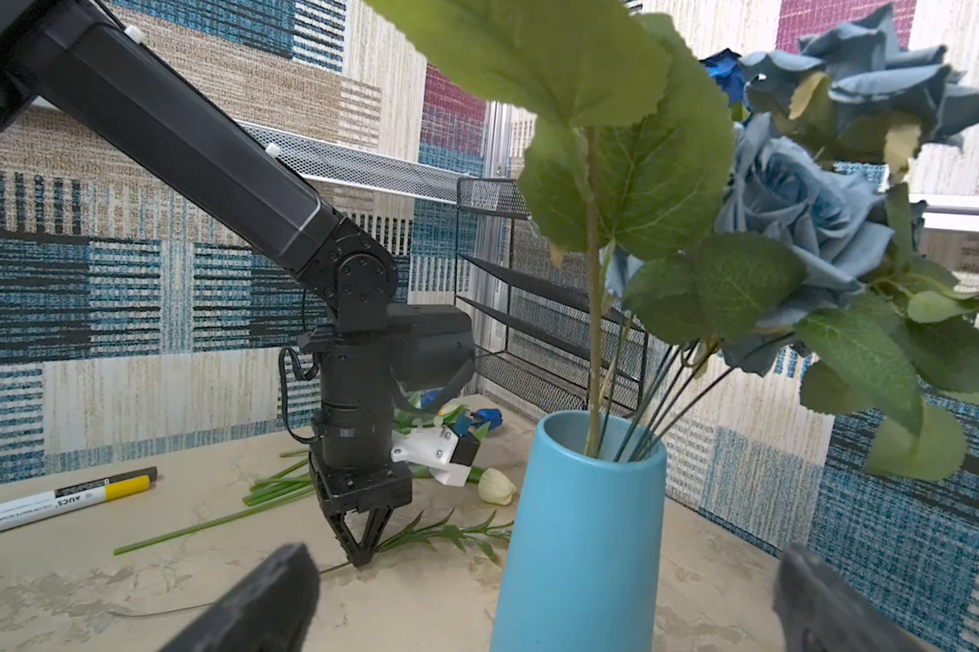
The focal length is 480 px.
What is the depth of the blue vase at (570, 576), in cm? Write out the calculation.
Real span: about 7.8 cm
Endpoints: (505, 570), (657, 584)
Apparent span = sqrt((657 - 505)^2 + (584 - 570)^2) = 153 px
Depth = focal length * real span / apparent span = 480 * 7.8 / 153 = 24.5 cm
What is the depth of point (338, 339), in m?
0.364
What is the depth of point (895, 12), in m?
0.482
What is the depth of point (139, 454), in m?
0.644
